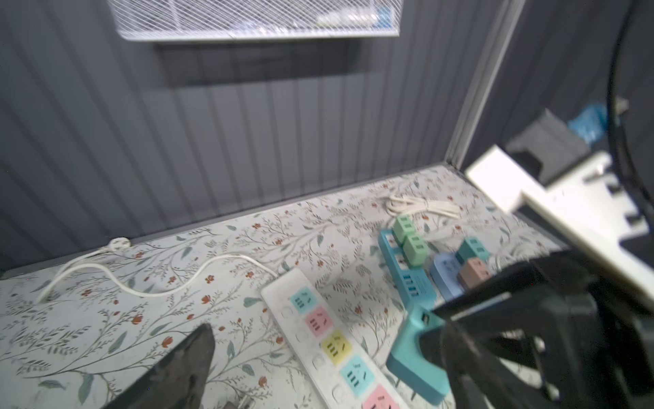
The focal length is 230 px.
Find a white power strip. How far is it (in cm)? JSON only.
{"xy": [318, 340], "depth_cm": 33.3}
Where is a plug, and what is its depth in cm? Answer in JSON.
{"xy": [417, 357], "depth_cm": 15.7}
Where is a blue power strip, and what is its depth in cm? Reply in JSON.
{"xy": [407, 276], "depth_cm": 41.3}
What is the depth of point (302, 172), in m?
0.62
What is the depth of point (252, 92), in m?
0.47
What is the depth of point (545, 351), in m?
0.12
